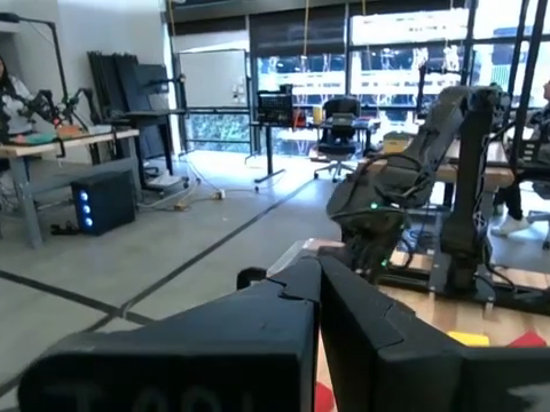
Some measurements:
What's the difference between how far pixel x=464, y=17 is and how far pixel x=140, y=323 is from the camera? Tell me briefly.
by 2.19 m

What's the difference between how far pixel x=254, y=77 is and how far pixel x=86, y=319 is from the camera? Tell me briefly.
by 3.05 m

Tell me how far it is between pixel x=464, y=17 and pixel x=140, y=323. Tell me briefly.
4.65 m

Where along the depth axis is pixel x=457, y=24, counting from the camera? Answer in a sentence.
It's about 4.29 m away.

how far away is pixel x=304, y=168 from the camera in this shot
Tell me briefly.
Around 5.18 m.

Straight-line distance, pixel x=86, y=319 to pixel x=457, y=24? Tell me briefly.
Close to 4.78 m.

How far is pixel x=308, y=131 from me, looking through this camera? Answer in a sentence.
I'd say 4.87 m.

